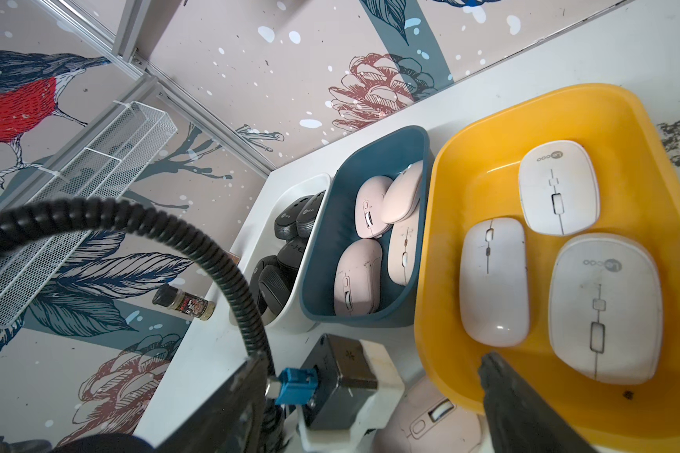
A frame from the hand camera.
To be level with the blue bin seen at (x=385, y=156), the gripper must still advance 0.329 m.
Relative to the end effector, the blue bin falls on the right.
